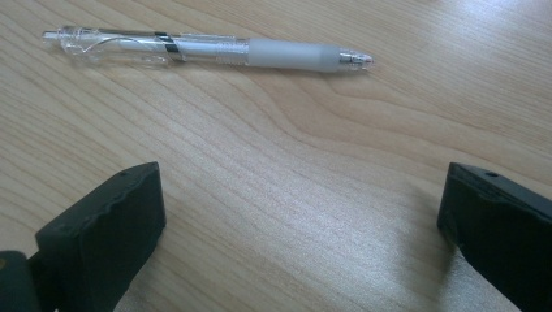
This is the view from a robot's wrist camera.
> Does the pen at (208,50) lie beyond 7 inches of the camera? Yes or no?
No
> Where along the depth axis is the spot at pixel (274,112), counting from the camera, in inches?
Around 4.6 inches
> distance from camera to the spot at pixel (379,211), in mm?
Around 100 millimeters
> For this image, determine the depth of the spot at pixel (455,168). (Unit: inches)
Around 3.1 inches
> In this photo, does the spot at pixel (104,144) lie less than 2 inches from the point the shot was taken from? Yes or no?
No
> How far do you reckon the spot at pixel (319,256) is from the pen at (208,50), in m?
Around 0.095 meters
